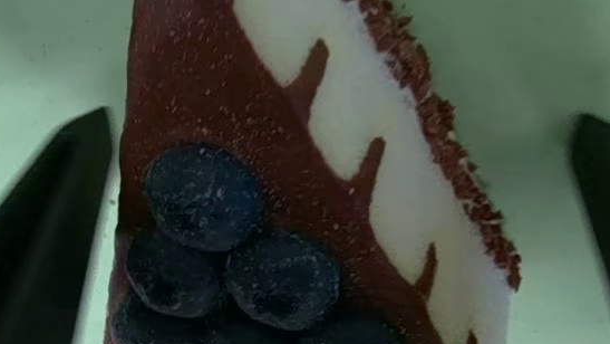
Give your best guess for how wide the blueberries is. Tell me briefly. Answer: The blueberries: about 1.5cm.
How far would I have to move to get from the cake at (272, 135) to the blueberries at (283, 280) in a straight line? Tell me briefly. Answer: About 2.0cm.
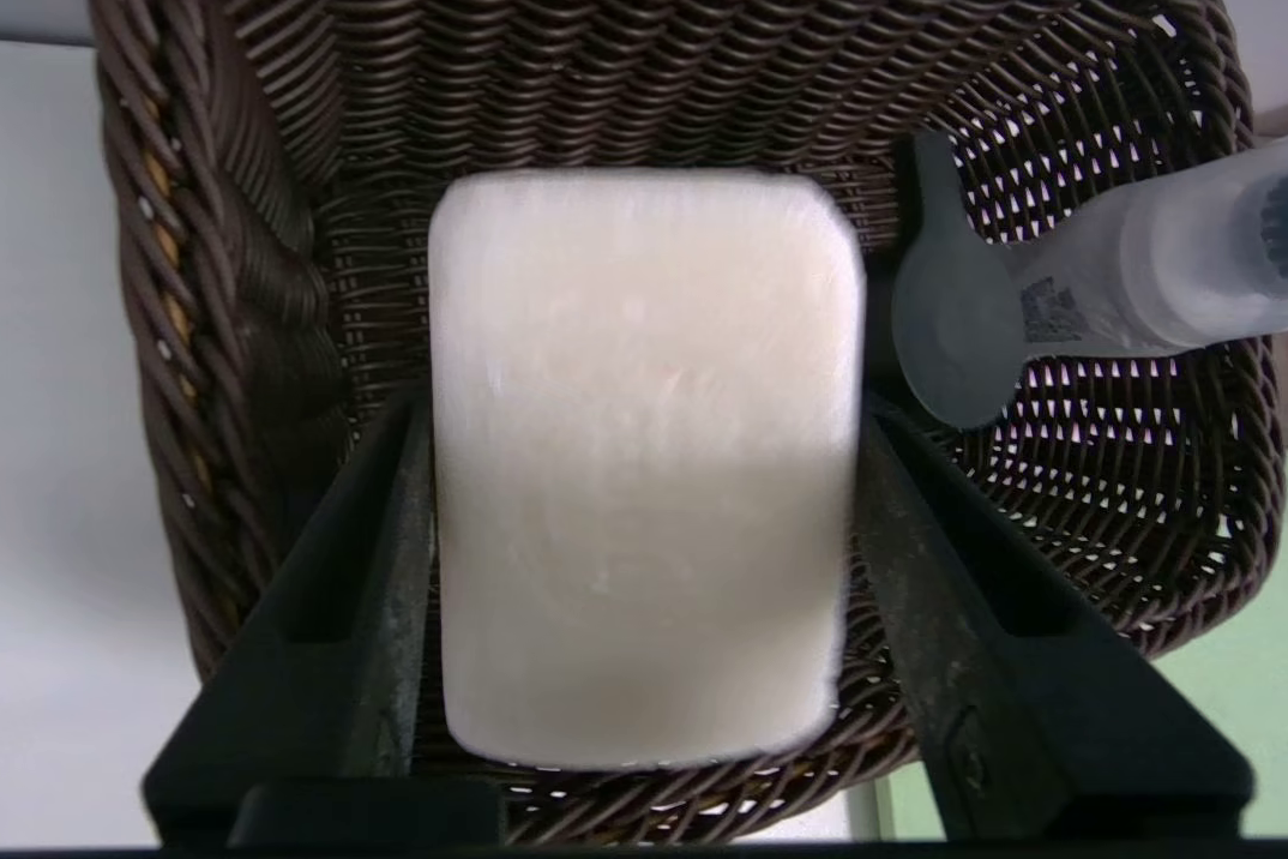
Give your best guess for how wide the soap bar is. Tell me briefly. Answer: The soap bar: about 7.9cm.
